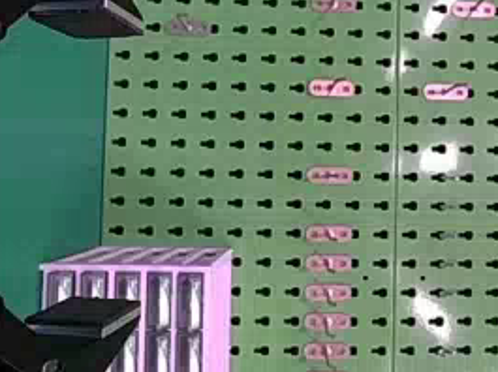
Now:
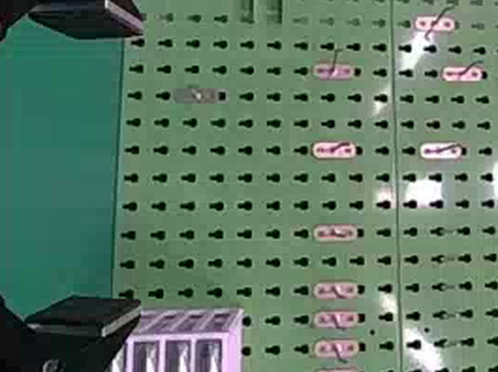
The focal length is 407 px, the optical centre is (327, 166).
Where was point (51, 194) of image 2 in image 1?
[27, 116]
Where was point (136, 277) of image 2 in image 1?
[125, 213]
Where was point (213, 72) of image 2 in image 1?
[205, 3]
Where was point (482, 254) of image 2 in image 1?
[485, 203]
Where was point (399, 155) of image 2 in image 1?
[401, 95]
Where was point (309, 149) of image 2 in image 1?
[305, 86]
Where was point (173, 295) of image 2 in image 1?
[163, 233]
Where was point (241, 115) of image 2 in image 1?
[234, 49]
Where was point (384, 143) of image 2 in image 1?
[385, 83]
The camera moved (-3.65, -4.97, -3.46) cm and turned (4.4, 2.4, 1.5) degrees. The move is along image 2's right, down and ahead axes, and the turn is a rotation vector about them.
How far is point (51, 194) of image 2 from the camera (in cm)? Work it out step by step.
Same point in image 1: (27, 116)
Lens distortion: small
Without the rotation = (27, 116) rotated by (-4.4, -2.4, -1.5) degrees = (1, 155)
Disparity in x = 1 - 51 = -50 px
Pixels from centre = 1 - 327 = -326 px
Depth = (focal length * move right - pixels from centre * move ahead) / disparity = (407 * (-3.65) - (-326) * (-3.46)) / (-50) = (-1485.55 - 1127.96) / (-50) = -2613.51 / (-50) = 52.3 cm
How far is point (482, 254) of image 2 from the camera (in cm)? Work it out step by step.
Same point in image 1: (485, 203)
Lens distortion: small
Without the rotation = (485, 203) rotated by (-4.4, -2.4, -1.5) degrees = (468, 230)
Disparity in y = 230 - 254 = -24 px
Pixels from centre = 230 - 166 = 64 px
Depth = (focal length * move down - pixels from centre * move ahead) / disparity = (407 * (-4.97) - 64 * (-3.46)) / (-24) = (-2022.79 - (-221.44)) / (-24) = -1801.35 / (-24) = 75.1 cm
